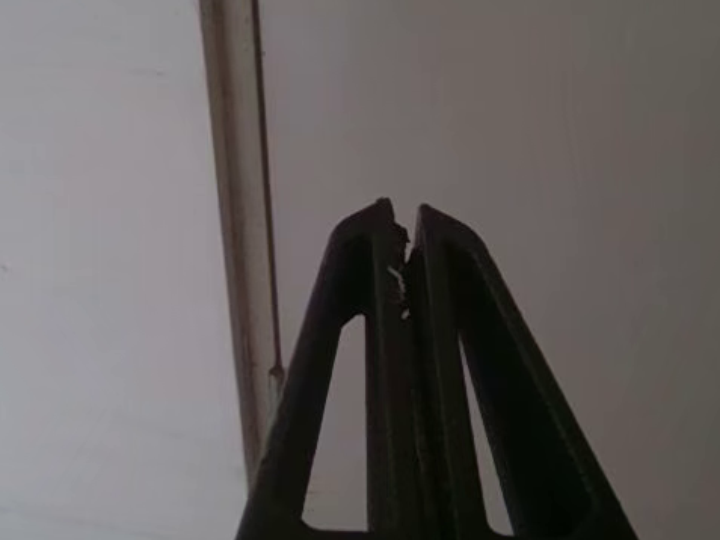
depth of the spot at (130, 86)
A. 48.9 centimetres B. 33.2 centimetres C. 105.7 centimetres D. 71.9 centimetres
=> D.
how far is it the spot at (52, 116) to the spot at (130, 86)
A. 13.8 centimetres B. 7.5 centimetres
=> B.
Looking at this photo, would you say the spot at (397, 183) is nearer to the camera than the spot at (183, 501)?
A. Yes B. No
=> A.
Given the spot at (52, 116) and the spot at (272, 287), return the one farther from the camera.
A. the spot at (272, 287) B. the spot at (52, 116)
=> A.
